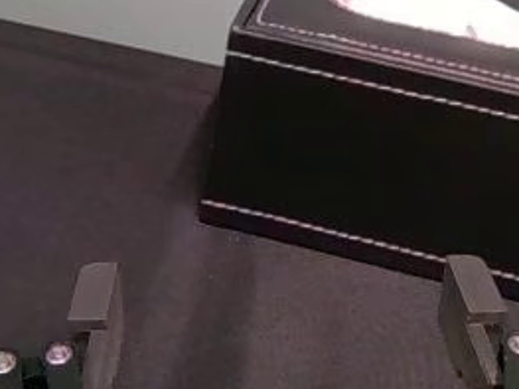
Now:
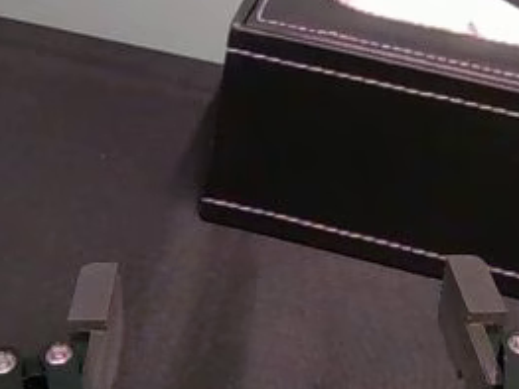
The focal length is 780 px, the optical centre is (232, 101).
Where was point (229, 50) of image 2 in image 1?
[229, 53]
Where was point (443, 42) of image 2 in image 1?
[441, 45]
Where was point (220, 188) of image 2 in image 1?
[219, 191]
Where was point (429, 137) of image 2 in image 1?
[427, 139]
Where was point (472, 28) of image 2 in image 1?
[471, 31]
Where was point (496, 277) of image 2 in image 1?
[495, 278]
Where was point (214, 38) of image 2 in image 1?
[213, 41]
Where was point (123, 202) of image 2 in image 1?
[122, 204]
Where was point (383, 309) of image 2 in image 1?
[382, 310]
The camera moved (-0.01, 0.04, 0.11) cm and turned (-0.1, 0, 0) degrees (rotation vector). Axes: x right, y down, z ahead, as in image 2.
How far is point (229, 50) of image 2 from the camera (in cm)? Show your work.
Same point in image 1: (229, 53)
Lens distortion: small
With the camera's turn undone = (229, 53) rotated by (0.1, 0, 0) degrees = (229, 52)
Disparity in y = 52 - 50 = 2 px, too small to triangulate
Depth ≈ 30.2 cm
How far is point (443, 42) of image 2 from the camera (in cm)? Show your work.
Same point in image 1: (441, 45)
Lens distortion: small
With the camera's turn undone = (441, 45) rotated by (0.1, 0, 0) degrees = (441, 44)
Disparity in x = 441 - 443 = -2 px, too small to triangulate
Depth ≈ 31.3 cm
